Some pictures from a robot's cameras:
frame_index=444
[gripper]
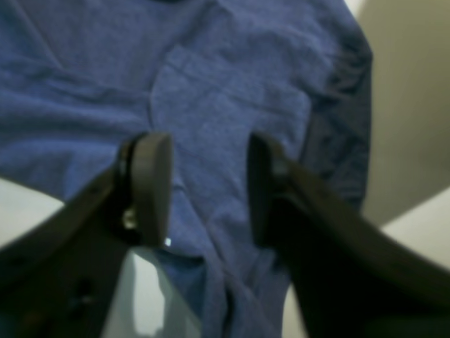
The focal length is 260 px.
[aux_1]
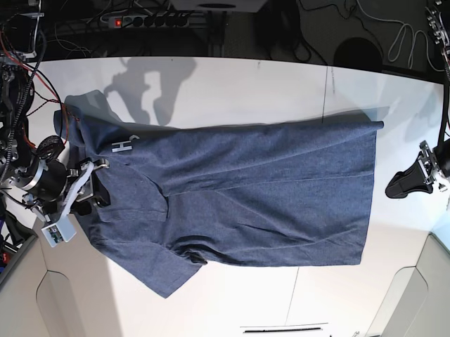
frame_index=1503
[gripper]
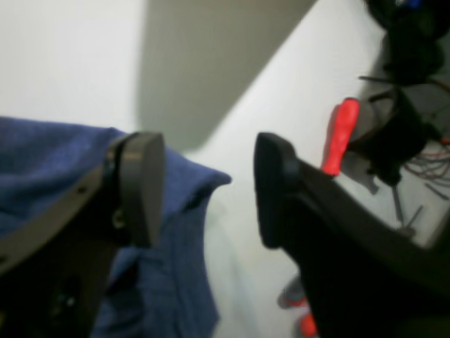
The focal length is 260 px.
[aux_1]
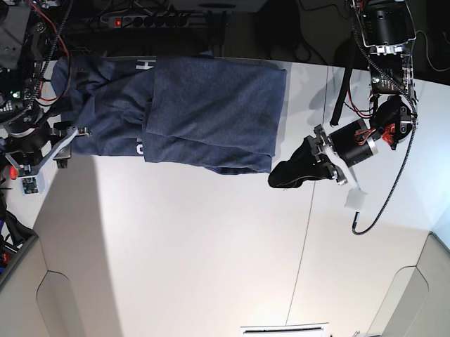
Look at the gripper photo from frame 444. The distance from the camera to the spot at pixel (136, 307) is 204 mm.
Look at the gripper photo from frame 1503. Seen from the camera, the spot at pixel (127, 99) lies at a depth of 193 mm.
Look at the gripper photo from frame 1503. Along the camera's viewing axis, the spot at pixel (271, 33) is 193 mm out.
